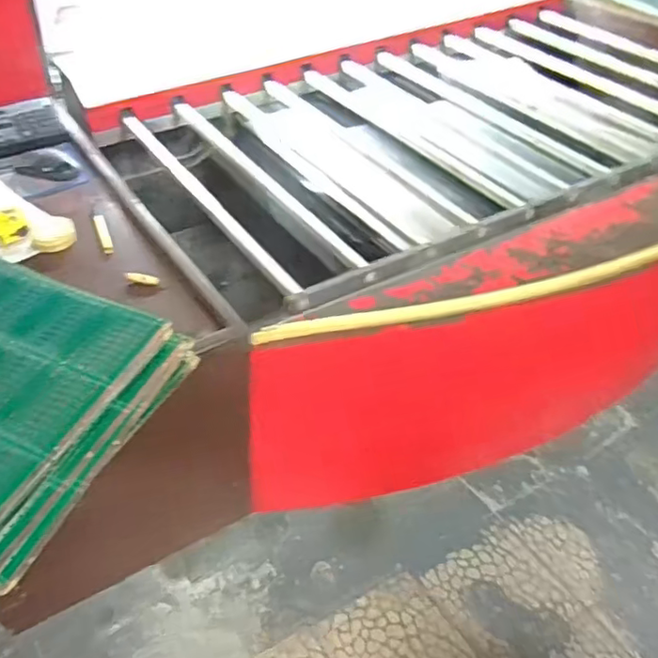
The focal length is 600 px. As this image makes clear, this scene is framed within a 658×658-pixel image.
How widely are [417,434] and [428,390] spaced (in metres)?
0.147

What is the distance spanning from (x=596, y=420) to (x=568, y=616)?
59.3 centimetres

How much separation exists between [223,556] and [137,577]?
0.210 metres

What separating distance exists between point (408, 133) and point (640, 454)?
1.209 meters

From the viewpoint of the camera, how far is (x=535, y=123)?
4.313 ft

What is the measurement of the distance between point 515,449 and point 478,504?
0.866 ft

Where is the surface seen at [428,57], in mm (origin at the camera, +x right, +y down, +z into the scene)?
(212, -624, 1511)

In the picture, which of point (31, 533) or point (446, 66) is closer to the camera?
point (31, 533)

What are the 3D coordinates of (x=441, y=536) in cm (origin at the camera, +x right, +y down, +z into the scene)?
(27.7, 55.0, 160.4)

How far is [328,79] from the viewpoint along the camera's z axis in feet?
4.459

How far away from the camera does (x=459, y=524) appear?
64.78 inches

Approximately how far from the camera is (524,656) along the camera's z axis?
1.428 metres

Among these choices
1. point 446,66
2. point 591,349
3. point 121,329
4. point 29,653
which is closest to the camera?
point 121,329

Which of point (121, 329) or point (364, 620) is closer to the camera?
point (121, 329)

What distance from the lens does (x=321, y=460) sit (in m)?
2.013

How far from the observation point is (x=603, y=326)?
173.5 cm

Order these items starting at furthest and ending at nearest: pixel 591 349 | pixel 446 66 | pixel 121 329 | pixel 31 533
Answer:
pixel 591 349, pixel 446 66, pixel 121 329, pixel 31 533

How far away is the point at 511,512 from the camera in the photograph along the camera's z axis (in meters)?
1.708

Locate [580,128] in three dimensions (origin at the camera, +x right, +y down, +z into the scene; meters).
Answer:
(0.464, -0.376, 1.279)

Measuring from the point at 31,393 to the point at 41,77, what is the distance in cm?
81.4

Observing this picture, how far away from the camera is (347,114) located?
1.301 metres

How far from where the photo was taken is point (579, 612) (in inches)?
59.93

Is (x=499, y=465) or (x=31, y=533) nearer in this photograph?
(x=31, y=533)
